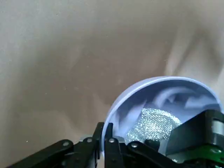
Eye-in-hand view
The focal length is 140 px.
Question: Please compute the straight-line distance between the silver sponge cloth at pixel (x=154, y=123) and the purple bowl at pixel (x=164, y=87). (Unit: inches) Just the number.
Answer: 2.0

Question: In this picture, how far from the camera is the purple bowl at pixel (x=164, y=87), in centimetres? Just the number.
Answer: 15.2

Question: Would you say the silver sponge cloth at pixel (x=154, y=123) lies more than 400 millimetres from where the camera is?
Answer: nope

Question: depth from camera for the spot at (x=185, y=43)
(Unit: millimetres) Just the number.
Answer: 178

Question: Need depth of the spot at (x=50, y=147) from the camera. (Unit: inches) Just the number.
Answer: 3.9

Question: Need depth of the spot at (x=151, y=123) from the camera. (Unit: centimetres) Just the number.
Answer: 17.2

